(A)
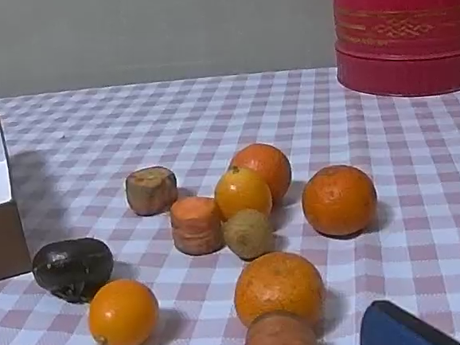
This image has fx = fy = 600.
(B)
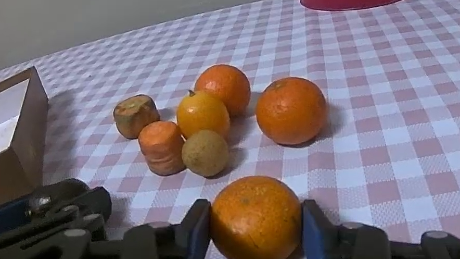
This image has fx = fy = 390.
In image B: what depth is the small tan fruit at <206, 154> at 8.2 inches.
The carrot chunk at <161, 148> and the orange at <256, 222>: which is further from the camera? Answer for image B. The carrot chunk.
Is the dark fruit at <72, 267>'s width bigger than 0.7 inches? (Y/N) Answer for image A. Y.
